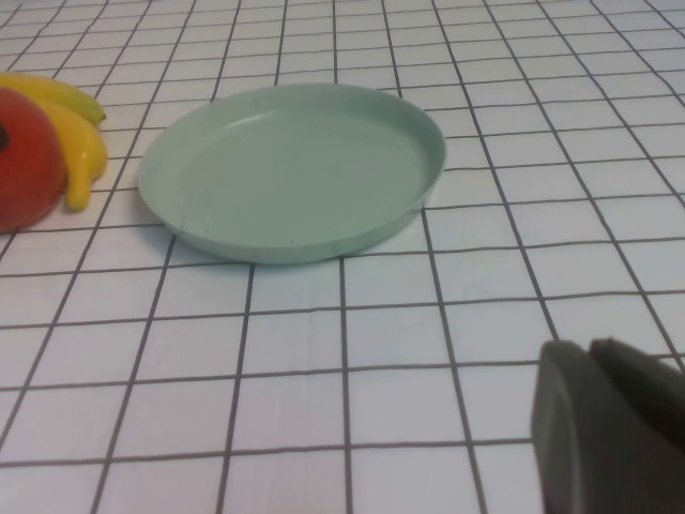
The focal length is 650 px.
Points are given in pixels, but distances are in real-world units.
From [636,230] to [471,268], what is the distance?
3.81 inches

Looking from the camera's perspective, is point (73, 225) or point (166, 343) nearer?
point (166, 343)

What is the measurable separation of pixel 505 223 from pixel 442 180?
5.6 centimetres

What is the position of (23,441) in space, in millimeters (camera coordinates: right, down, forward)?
(-131, 71, 271)

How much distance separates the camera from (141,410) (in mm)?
279

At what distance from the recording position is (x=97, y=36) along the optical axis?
627 mm

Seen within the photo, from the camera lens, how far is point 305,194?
39.4 centimetres

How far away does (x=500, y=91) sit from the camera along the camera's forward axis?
493 mm

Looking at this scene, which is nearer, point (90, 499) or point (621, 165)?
point (90, 499)

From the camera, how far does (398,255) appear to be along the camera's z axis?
34.9 cm

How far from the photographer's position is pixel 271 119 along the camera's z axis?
0.465 metres

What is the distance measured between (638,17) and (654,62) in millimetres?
98

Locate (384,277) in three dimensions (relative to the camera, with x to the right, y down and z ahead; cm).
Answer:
(2.3, 0.4, 33.7)

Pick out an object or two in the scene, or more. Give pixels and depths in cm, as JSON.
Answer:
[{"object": "green plate", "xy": [288, 170], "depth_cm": 41.5}, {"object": "apple", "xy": [27, 160], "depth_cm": 35.3}]

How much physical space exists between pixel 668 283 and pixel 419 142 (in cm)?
17.4

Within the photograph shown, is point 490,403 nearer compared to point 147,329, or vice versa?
point 490,403

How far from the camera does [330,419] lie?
0.271m

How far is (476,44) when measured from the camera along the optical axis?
562 millimetres
